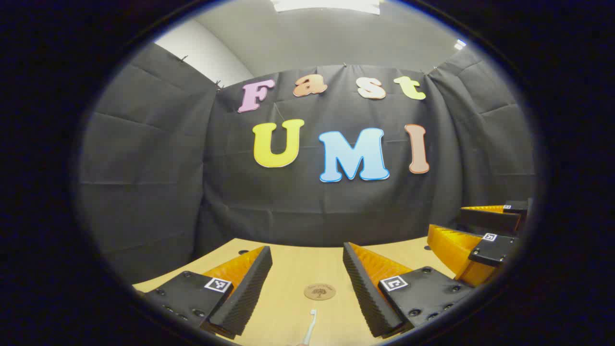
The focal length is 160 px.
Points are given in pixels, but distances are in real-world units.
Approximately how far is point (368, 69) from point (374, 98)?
0.432m

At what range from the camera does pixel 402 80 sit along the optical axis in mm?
903

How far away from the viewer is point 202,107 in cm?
101.6

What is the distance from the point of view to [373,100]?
94.9 centimetres

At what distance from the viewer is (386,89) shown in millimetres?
936

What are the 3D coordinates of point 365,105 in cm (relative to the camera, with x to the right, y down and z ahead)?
(42.8, -60.8, 96.0)

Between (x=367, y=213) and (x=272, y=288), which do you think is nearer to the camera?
(x=272, y=288)

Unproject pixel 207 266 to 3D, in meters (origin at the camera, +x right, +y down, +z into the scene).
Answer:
(-0.461, 0.467, 0.477)

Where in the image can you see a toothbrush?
(311,327)

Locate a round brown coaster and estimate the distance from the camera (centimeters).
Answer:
(319,291), 38.9 centimeters

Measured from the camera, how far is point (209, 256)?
58.1 cm

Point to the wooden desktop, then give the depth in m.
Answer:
(288, 259), 0.668 m

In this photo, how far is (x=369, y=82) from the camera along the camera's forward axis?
96.3 centimetres

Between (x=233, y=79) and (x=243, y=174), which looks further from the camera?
(x=233, y=79)

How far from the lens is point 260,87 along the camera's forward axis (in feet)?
3.477

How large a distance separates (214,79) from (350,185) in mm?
2028

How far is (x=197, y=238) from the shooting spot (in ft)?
3.058

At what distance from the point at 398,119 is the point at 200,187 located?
1606mm

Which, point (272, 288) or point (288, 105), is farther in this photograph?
point (288, 105)

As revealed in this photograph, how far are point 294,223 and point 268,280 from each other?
1.639 ft
